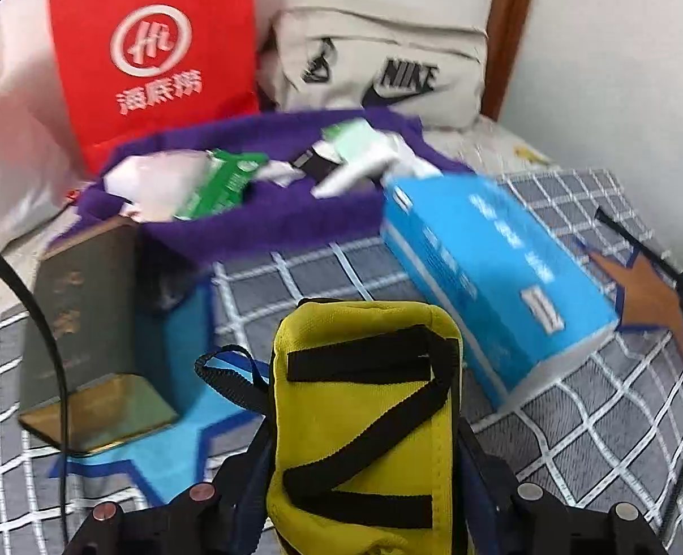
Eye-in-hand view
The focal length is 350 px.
The depth at the surface at (343, 316) is 5 in.
Out of the surface at (447, 352) and the surface at (581, 138), the one further from the camera is the surface at (581, 138).
Looking through the camera, the surface at (95, 384) is about 5 in away.
Between the surface at (417, 472) and the surface at (486, 292), the lens is nearest to the surface at (417, 472).
